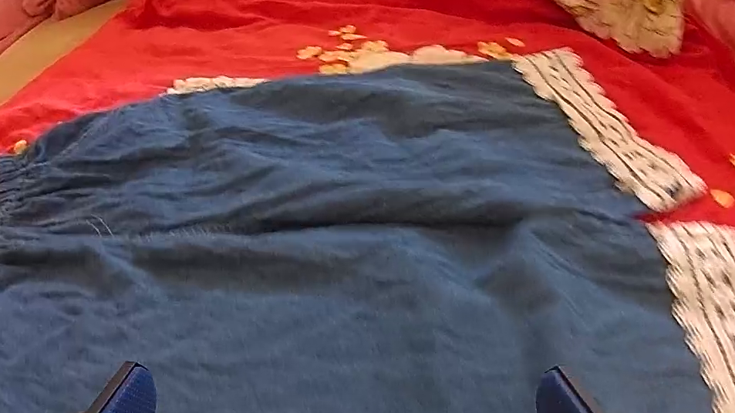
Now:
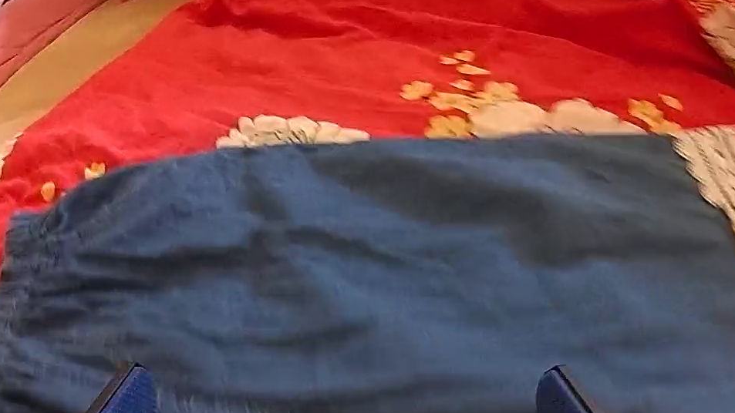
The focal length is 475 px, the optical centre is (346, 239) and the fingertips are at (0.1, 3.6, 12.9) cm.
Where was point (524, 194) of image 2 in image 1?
[385, 95]
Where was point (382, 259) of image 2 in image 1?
[285, 142]
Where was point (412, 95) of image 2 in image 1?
[305, 55]
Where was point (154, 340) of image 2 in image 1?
[121, 203]
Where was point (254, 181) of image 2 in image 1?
[189, 111]
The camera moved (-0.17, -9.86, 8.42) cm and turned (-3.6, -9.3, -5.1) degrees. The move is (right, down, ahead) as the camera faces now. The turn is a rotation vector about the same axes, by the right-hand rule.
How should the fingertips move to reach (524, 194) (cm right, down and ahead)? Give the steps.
In image 1: (385, 95)
Lens distortion: small
Without the rotation = (385, 95) rotated by (3.6, 9.3, 5.1) degrees = (481, 65)
Disparity in y = 65 - 194 = -129 px
Pixels from centre = 65 - 239 = -174 px
Depth = (focal length * move down - pixels from centre * move ahead) / disparity = (475 * (-9.86) - (-174) * 8.42) / (-129) = (-4683.5 - (-1465.08)) / (-129) = -3218.42 / (-129) = 24.9 cm
Right of the camera: about 9.9 cm
Down from the camera: about -2.5 cm
Offset = (right, down, depth) - fingertips = (9.9, -2.5, 24.9) - (0.1, 3.6, 12.9) = (9.8, -6.1, 12.0) cm
Between the fingers? no
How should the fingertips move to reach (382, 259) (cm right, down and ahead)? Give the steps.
In image 1: (285, 142)
Lens distortion: small
Without the rotation = (285, 142) rotated by (3.6, 9.3, 5.1) degrees = (372, 109)
Disparity in y = 109 - 259 = -150 px
Pixels from centre = 109 - 239 = -130 px
Depth = (focal length * move down - pixels from centre * move ahead) / disparity = (475 * (-9.86) - (-130) * 8.42) / (-150) = (-4683.5 - (-1094.6)) / (-150) = -3588.9 / (-150) = 23.9 cm
Right of the camera = (x - centre x) * depth / focal length = (382 - 346) * 23.9 / 475 = 1.8 cm
Down from the camera = (y - centre y) * depth / focal length = (259 - 239) * 23.9 / 475 = 1.0 cm
Offset = (right, down, depth) - fingertips = (1.8, 1.0, 23.9) - (0.1, 3.6, 12.9) = (1.7, -2.6, 11.0) cm
Between the fingers? no
